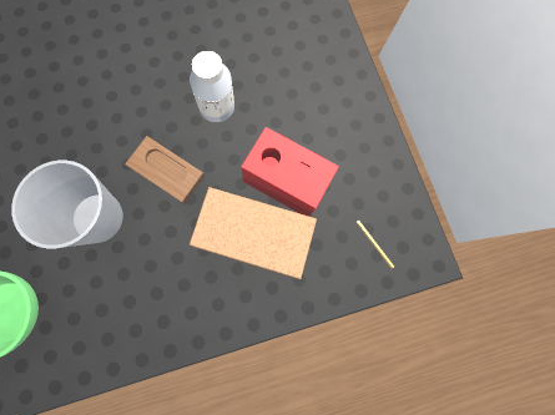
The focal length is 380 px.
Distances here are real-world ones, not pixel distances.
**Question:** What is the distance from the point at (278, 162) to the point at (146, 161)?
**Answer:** 6.0 in.

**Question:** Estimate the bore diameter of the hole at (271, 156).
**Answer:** 0.8 in.

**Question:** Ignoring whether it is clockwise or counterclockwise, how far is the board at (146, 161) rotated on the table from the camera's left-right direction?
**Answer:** 33 degrees.

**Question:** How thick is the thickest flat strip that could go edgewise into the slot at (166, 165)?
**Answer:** 0.8 in.

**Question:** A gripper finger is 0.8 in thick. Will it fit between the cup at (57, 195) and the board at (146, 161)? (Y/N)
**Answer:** Y.

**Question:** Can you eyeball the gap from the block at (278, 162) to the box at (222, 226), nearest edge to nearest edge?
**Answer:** 0.2 in.

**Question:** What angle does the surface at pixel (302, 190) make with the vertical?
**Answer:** 90 degrees.

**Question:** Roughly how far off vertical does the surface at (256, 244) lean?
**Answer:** 90 degrees.

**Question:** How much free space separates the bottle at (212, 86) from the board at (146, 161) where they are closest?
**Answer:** 2.3 in.

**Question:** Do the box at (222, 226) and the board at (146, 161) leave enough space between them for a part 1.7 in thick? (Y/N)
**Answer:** N.

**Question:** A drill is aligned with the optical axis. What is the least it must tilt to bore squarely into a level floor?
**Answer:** 10 degrees.

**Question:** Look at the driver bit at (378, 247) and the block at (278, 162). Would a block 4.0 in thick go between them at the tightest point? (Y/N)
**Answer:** N.

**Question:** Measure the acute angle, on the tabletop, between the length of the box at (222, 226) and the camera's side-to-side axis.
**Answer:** 16 degrees.

